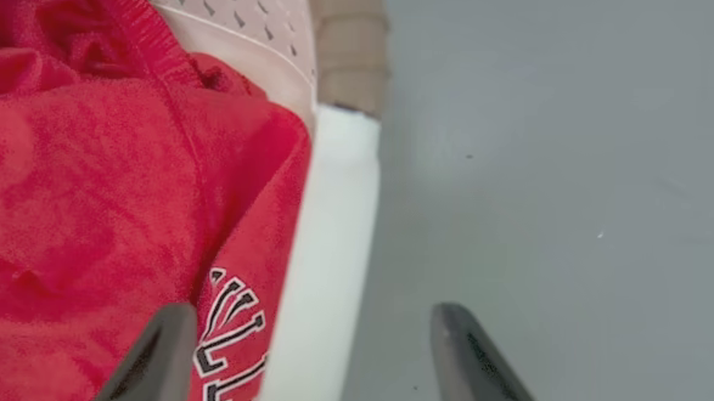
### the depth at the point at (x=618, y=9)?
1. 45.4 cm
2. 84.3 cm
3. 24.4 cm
3

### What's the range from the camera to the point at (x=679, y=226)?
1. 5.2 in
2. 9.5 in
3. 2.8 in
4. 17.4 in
2

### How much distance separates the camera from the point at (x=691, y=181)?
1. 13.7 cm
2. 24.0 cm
2

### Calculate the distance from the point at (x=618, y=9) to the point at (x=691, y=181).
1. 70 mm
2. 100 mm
1

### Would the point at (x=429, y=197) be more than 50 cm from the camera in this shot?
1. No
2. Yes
1

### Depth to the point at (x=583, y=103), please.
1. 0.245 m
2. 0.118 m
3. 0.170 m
1

